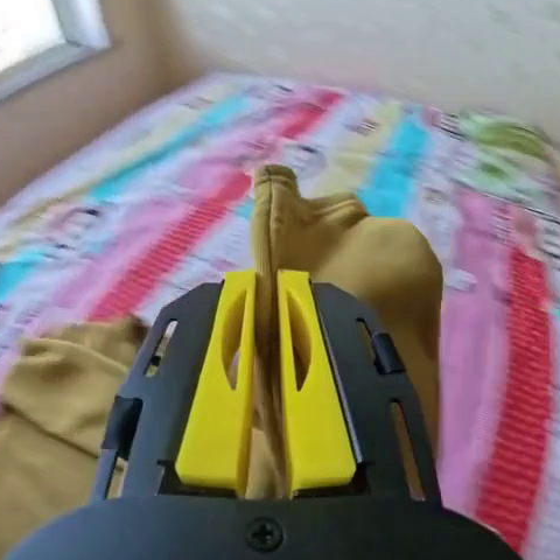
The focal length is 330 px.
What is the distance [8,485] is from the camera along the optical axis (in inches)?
13.76

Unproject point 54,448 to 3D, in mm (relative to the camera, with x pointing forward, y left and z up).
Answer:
(402, 358, -269)

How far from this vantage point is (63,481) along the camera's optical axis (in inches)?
14.47

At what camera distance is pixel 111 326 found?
1.716 feet

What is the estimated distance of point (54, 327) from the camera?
21.12 inches

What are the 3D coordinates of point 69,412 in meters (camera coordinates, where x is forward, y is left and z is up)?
(0.437, 0.342, -0.216)

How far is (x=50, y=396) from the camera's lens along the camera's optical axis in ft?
1.50

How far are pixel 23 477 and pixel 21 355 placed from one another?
0.24 meters

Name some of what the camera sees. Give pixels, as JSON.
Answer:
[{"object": "cuff", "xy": [275, 202]}]

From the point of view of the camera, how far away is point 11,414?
43.6cm

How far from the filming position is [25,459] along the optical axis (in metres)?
0.39

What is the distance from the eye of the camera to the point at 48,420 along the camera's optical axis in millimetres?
428
